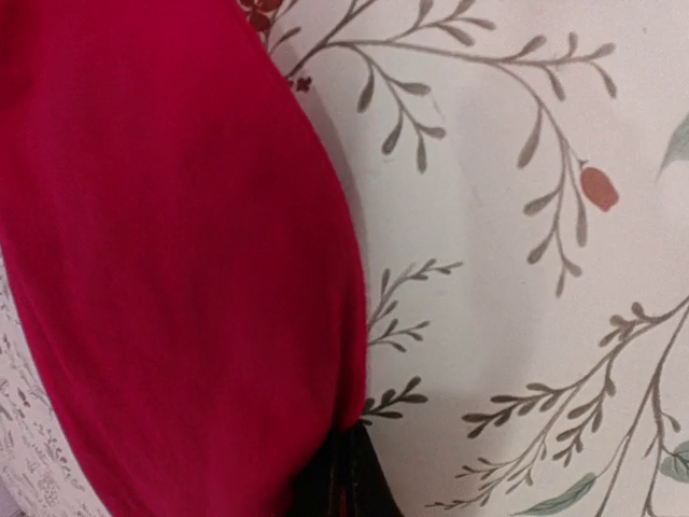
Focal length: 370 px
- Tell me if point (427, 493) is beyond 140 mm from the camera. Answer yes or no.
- No
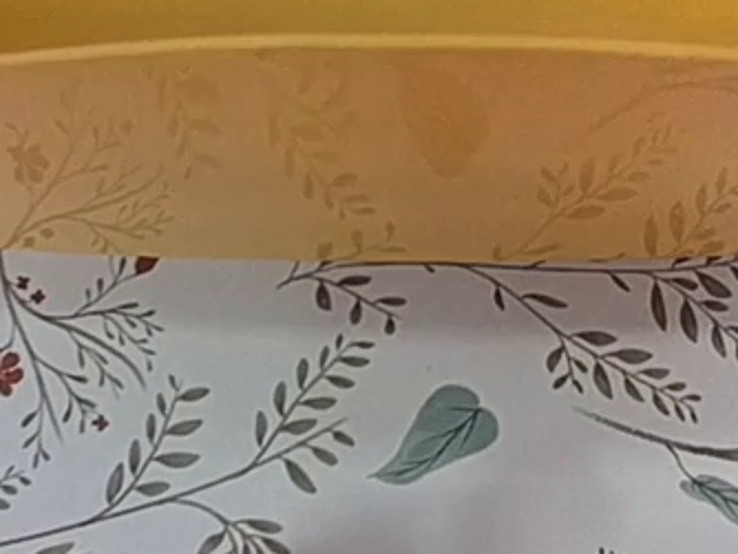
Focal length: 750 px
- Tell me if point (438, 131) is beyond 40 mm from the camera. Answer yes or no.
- Yes
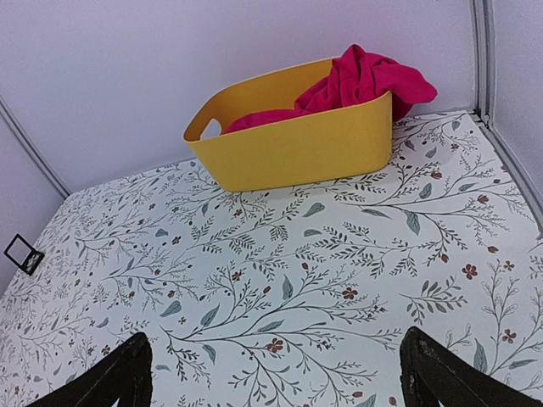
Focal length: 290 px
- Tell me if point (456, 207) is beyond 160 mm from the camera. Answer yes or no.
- Yes
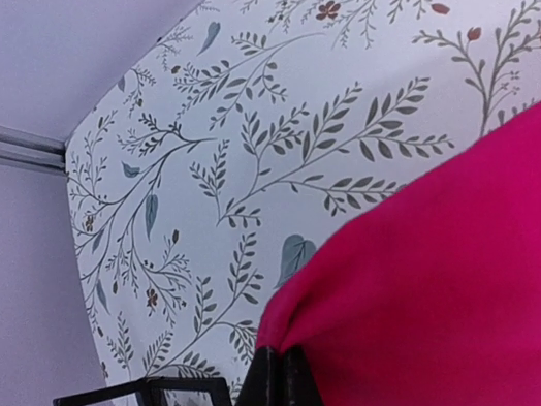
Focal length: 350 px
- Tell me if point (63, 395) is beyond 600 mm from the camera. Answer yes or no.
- No
